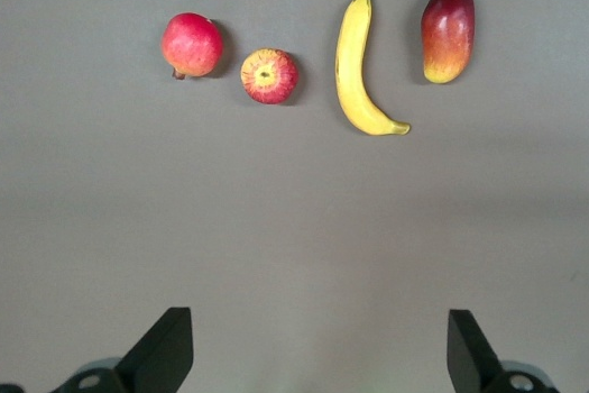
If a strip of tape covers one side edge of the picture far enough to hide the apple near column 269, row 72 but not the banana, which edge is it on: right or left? left
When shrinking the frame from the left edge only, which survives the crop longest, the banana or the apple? the banana
